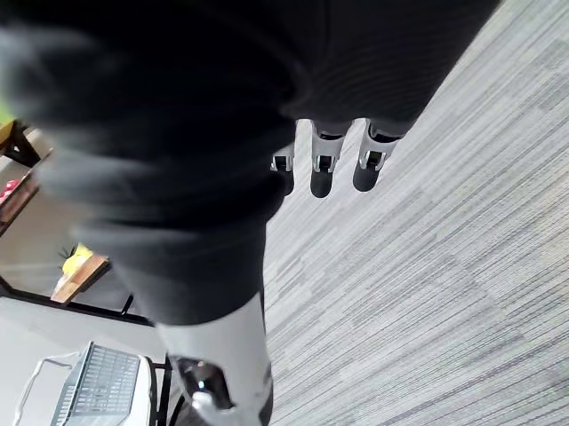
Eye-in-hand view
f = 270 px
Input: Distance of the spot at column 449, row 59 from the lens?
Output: 3.1 in.
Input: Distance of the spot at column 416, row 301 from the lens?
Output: 23.0 in.
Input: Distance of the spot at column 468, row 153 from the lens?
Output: 23.7 in.
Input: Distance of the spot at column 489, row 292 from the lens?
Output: 18.9 in.
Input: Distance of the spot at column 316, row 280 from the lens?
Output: 34.3 in.
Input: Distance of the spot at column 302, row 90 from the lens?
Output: 2.7 in.
